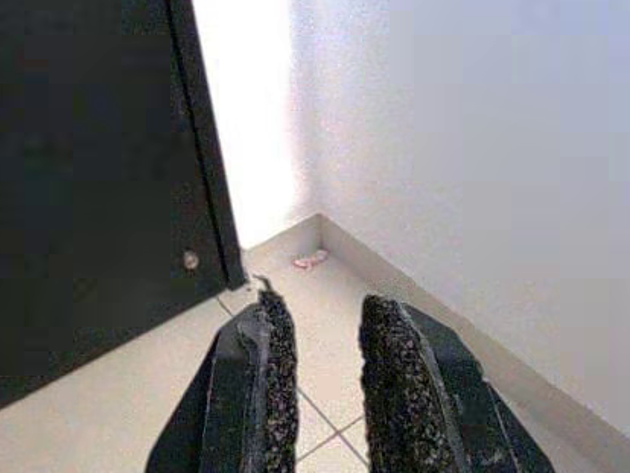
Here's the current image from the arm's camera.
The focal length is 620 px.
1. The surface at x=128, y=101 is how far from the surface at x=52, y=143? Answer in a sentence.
Measured in 3D, the distance from the surface at x=52, y=143 to the surface at x=128, y=101 is 13.3 centimeters.
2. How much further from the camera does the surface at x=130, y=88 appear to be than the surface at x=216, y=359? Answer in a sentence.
The distance from the camera to the surface at x=130, y=88 exceeds that to the surface at x=216, y=359 by 84.1 centimeters.
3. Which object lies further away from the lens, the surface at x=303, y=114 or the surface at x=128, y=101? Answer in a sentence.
Of the surface at x=303, y=114 and the surface at x=128, y=101, the more remote from the camera is the surface at x=303, y=114.
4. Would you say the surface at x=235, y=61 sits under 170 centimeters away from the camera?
Yes.
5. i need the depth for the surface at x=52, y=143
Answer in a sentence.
The range from the camera to the surface at x=52, y=143 is 89.3 centimeters.
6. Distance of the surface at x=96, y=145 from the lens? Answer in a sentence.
The camera is separated from the surface at x=96, y=145 by 93.8 centimeters.
